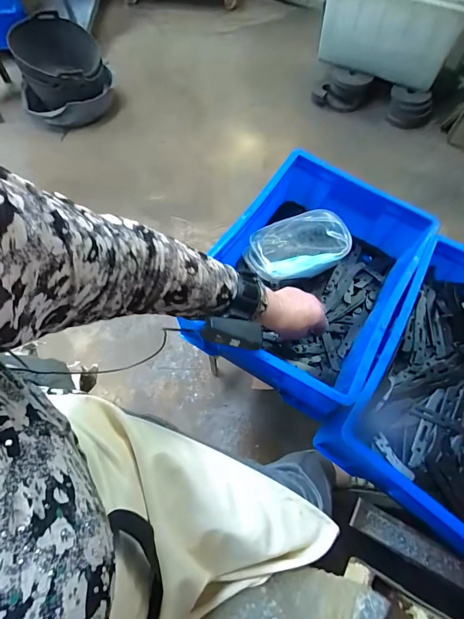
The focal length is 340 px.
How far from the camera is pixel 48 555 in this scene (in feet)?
0.480

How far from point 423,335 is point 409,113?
1.813 metres

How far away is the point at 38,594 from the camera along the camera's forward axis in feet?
0.452

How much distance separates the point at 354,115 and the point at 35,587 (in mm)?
2366

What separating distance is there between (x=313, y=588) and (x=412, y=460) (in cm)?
22.1

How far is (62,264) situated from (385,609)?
490 mm

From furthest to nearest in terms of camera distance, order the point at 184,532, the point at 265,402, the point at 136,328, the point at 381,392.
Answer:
1. the point at 136,328
2. the point at 265,402
3. the point at 381,392
4. the point at 184,532

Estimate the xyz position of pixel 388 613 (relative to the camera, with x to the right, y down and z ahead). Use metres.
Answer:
(0.175, 0.340, 0.375)

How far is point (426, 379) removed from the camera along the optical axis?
0.527 m

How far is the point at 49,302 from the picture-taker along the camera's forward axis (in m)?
0.202

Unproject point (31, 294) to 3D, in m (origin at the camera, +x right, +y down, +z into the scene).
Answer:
(-0.109, -0.008, 0.182)

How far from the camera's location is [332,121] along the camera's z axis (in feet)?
6.603

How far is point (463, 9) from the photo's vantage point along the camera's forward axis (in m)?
1.574

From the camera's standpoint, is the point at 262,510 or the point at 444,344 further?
the point at 444,344

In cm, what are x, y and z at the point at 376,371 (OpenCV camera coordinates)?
(20.0, 8.6, 46.4)

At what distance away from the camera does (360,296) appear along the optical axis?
641 mm

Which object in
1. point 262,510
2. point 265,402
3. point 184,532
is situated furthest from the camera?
point 265,402

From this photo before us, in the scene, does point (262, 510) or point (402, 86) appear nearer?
point (262, 510)

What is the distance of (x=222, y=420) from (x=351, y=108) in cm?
190.9

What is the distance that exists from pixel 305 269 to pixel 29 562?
0.539 m

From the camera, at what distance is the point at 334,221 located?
0.644m

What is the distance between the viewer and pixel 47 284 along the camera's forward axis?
19.2cm

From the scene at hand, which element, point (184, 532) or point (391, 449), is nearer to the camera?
point (184, 532)
